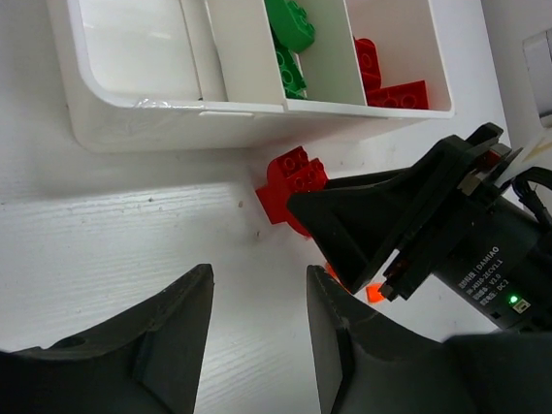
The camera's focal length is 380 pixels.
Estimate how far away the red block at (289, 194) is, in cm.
29.4
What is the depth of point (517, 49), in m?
0.648
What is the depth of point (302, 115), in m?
0.227
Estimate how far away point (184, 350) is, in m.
0.101
